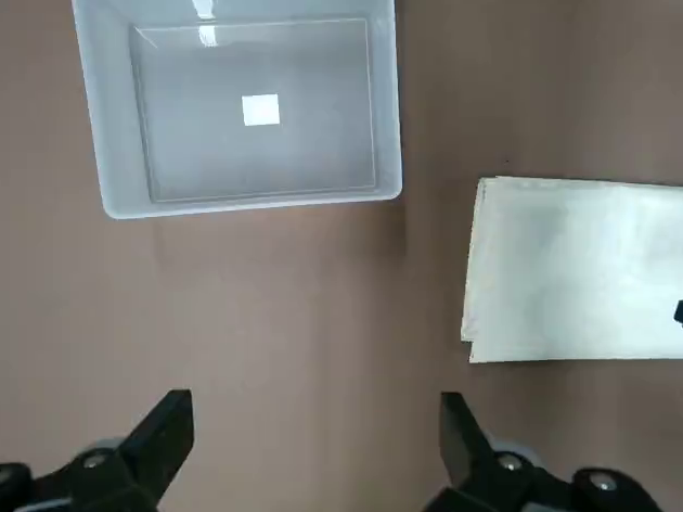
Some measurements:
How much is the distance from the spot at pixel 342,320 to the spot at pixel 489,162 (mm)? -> 295mm
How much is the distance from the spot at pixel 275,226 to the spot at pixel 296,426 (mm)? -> 290mm
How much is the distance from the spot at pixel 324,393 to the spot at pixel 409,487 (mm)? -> 199mm
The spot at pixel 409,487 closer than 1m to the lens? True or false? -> true
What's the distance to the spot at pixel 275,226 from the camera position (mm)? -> 563mm
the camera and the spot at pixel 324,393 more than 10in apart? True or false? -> true
